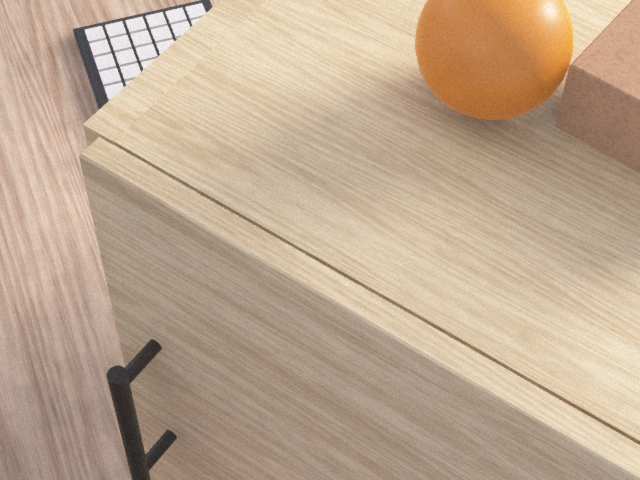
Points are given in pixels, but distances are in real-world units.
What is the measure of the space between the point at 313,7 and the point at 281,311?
6.53 inches

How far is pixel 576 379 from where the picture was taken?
478 millimetres

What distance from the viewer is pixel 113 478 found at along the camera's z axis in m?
0.851

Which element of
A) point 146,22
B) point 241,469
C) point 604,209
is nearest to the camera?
point 604,209

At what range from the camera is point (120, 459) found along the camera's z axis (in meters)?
0.860

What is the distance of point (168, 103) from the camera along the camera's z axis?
56.4cm

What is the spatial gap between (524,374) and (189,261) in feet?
0.539

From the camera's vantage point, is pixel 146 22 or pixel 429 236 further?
pixel 146 22

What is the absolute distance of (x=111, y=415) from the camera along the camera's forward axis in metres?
0.881

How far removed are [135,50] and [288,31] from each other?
1.710 ft

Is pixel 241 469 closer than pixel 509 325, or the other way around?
pixel 509 325

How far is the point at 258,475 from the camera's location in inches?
26.93

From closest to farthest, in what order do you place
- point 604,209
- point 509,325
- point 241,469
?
point 509,325
point 604,209
point 241,469

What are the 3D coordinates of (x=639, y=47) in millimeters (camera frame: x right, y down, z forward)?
(141, -85, 533)

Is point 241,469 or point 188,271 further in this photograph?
point 241,469

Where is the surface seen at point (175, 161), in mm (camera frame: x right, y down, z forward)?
(-65, -35, 543)

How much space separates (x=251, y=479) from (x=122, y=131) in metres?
0.241

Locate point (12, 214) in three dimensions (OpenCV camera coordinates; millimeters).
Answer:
(-253, -21, 992)

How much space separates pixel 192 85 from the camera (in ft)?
1.875

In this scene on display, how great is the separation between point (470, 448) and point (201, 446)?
9.34 inches

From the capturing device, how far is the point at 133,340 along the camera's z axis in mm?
658

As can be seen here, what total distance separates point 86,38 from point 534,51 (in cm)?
66.5

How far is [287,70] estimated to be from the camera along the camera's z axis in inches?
22.77
